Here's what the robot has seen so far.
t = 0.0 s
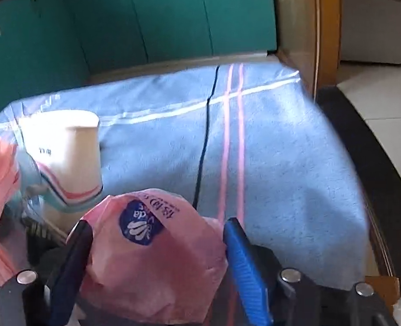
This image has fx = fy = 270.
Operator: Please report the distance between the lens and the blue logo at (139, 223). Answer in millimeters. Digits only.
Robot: 99
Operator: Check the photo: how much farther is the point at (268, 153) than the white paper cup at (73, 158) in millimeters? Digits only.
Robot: 70
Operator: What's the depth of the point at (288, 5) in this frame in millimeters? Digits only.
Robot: 1202
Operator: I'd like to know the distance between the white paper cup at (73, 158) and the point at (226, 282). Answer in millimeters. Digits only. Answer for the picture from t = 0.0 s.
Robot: 127
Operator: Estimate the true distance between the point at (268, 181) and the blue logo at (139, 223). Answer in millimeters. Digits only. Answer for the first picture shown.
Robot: 139
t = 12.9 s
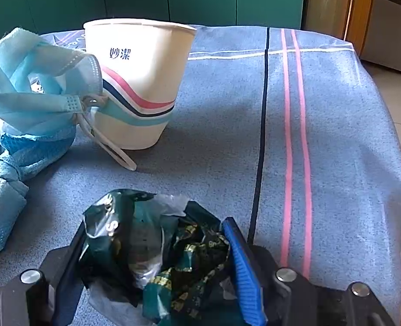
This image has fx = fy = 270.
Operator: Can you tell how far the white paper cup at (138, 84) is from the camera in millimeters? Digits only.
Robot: 158
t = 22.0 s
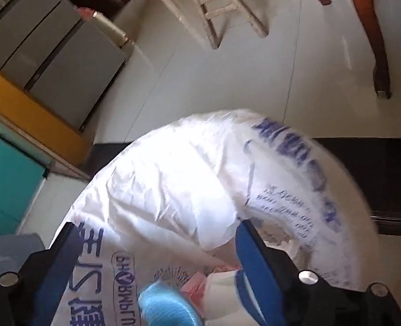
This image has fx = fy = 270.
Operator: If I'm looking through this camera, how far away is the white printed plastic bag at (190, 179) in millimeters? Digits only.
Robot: 251
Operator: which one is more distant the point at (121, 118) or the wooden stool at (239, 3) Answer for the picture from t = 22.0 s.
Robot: point at (121, 118)
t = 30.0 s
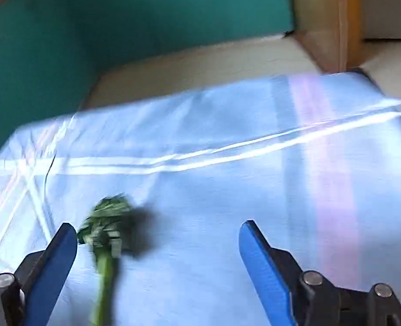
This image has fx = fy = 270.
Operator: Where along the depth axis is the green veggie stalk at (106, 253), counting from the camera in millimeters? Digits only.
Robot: 185
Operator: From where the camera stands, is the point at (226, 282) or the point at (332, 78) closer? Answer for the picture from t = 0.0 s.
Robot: point at (226, 282)
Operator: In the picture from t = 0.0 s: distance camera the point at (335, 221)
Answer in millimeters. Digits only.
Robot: 177
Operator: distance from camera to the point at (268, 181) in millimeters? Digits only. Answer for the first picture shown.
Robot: 213
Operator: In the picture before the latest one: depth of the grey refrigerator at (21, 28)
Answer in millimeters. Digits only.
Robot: 1274
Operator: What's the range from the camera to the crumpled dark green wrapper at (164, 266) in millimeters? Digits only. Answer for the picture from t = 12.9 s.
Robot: 89
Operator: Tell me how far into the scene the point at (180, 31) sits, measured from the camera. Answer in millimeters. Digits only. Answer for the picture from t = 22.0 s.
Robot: 1668
